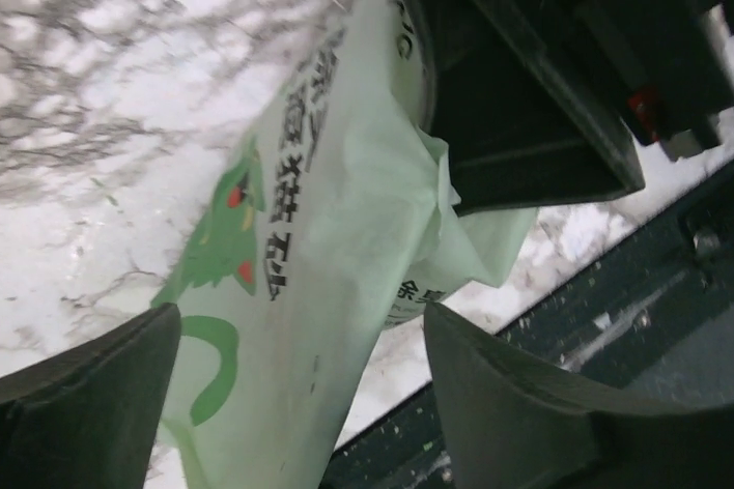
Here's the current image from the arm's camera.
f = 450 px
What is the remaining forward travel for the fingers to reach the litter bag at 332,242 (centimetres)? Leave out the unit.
1.0
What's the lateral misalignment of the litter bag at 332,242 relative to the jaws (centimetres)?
right by 1.0
